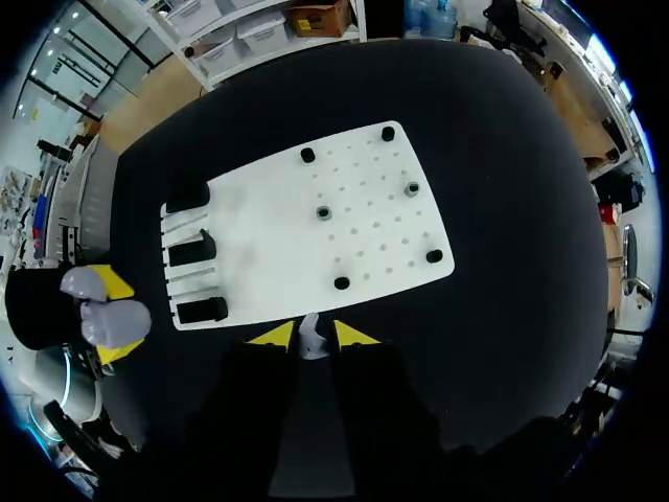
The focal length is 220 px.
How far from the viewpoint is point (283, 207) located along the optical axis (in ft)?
0.651

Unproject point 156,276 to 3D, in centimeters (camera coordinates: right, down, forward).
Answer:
(-21.3, 4.2, 22.5)

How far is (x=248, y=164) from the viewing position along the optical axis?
21.2 cm

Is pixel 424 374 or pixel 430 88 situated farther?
pixel 430 88

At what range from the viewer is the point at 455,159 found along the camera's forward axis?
181 millimetres

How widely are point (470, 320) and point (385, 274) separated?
98mm

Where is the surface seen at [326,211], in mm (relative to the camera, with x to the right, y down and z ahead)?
(4, -27, 186)

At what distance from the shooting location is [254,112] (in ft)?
0.750

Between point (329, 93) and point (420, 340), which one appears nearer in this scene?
point (420, 340)

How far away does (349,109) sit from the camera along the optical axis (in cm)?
20.6

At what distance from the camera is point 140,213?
0.246 m

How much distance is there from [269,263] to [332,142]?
0.129m

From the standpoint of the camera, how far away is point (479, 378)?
0.490 ft

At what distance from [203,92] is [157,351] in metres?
1.912

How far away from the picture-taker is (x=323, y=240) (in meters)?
0.188

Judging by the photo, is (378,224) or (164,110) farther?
(164,110)

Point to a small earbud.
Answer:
[313, 340]
